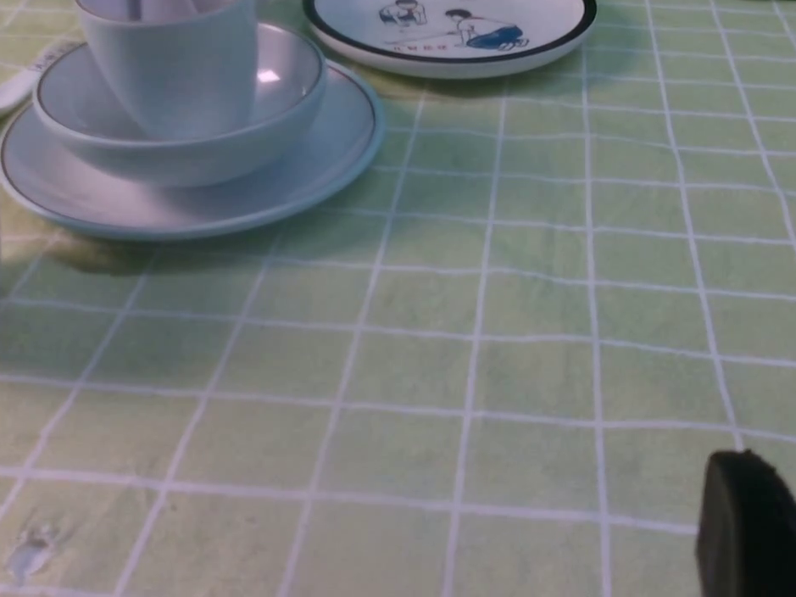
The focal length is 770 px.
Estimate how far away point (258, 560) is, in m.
0.24
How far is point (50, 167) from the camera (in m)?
0.37
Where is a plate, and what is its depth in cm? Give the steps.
Pixel: (424, 31)
Edge pixels: (314, 32), (587, 32)
Span in pixels = 587 - 314 = 273 px
Actual span ~ 16.8 cm
Distance = focal length * actual span / span in pixels = 770 * 16.8 / 273 = 47.4 cm
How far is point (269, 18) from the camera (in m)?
0.53
